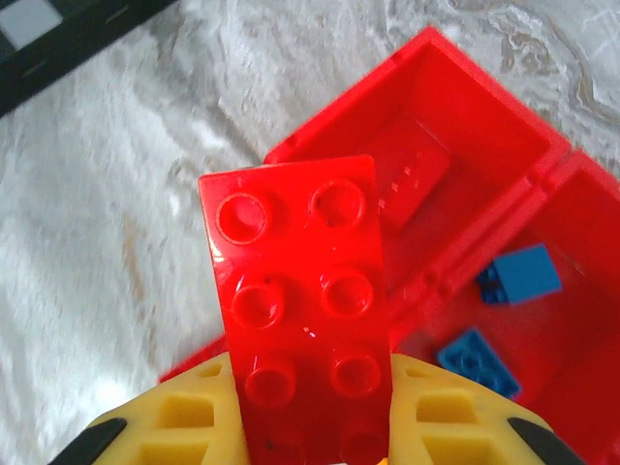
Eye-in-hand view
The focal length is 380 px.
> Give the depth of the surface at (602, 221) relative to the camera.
23.5 centimeters.
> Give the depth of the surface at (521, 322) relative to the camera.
27.2 centimeters.
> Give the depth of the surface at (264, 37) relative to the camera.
34.0 centimeters.
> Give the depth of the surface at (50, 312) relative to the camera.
28.0 centimeters.
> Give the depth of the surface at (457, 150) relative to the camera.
30.0 centimeters.
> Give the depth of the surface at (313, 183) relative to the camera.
6.6 centimeters.
